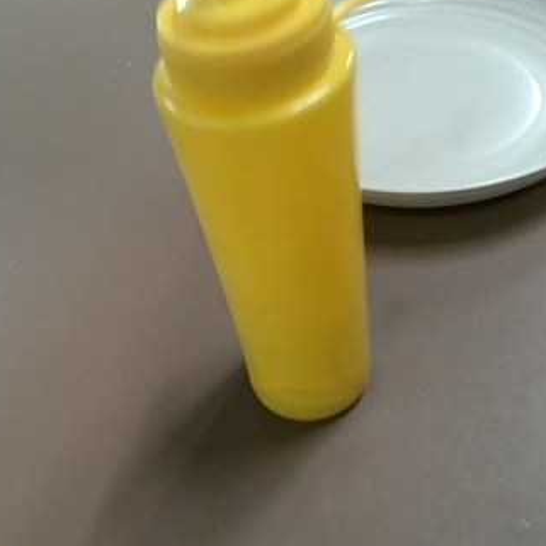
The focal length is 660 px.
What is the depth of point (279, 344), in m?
0.201
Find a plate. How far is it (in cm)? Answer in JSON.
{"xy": [497, 73], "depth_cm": 33.6}
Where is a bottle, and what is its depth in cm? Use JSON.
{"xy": [255, 73], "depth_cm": 13.3}
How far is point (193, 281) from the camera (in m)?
0.290
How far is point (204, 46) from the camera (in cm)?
13.1
